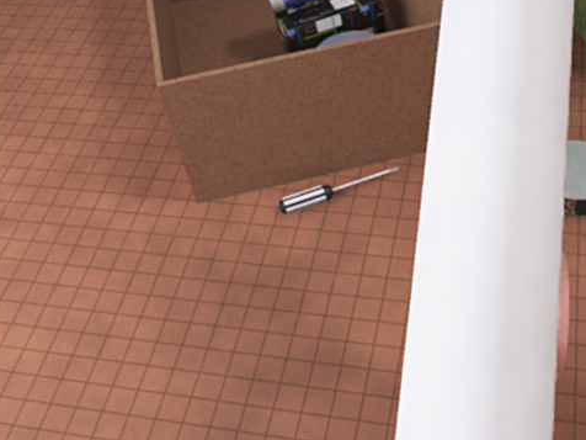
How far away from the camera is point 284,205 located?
0.883 meters

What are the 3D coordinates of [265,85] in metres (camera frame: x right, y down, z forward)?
(-0.027, -0.133, 0.818)

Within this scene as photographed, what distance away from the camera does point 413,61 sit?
32.59 inches

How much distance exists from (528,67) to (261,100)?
0.472 m

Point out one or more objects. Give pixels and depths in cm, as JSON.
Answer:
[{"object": "screwdriver", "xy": [317, 195], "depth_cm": 88.7}]

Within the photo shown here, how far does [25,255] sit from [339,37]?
42.9 cm

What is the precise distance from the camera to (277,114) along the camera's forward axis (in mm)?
848

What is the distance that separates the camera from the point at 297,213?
89.3 centimetres

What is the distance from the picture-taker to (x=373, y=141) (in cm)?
90.1

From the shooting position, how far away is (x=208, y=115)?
2.732 feet

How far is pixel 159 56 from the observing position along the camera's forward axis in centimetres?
82.7

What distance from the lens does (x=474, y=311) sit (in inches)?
13.52

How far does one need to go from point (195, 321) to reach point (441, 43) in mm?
474

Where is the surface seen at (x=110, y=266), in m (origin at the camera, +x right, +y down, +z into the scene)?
(-0.195, 0.050, 0.880)

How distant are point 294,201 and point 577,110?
13.83 inches
